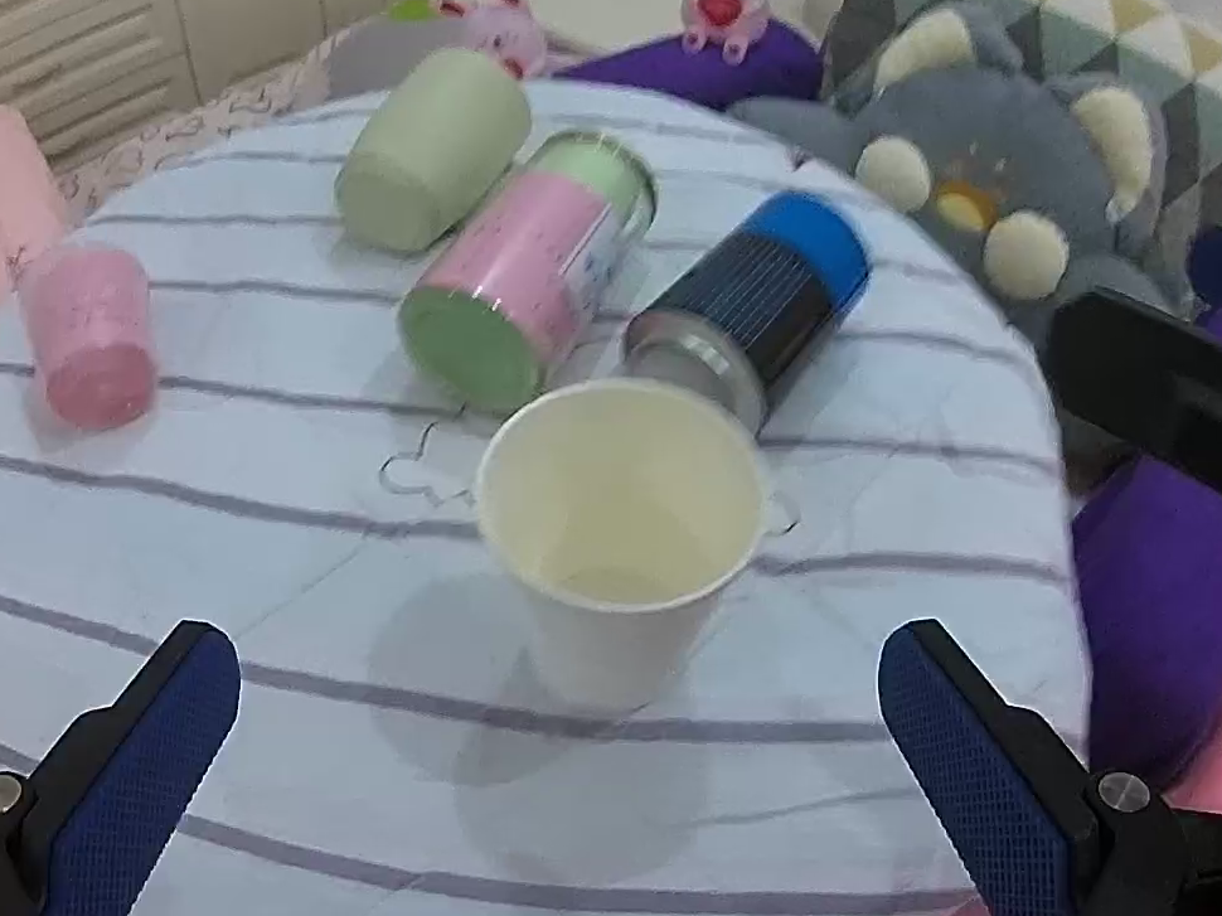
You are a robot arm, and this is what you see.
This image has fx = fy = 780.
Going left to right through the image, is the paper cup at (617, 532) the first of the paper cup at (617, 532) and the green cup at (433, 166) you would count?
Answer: No.
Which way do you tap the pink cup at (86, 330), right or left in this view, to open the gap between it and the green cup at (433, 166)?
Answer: Left.
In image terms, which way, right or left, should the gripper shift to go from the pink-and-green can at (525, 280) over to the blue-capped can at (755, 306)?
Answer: Right.
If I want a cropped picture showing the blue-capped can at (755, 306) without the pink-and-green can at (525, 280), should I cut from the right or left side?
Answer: Left.
